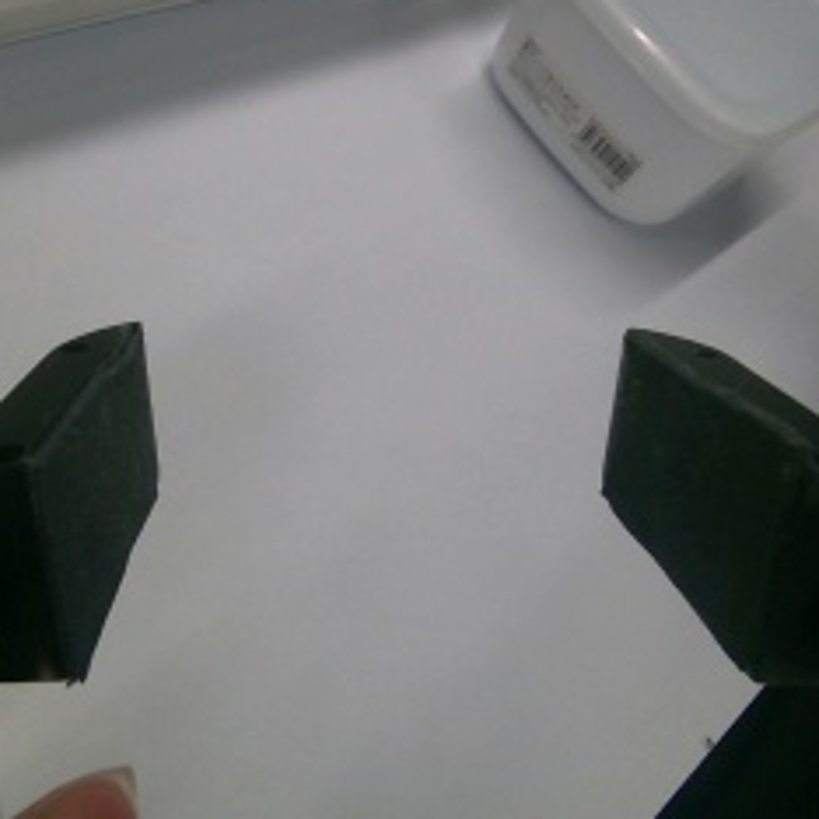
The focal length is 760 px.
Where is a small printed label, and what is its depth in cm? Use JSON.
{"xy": [614, 162], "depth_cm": 28.4}
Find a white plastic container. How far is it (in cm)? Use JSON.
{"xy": [663, 75], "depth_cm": 25.4}
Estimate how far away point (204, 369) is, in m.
0.227
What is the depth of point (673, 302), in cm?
30.1
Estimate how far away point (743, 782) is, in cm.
22.3
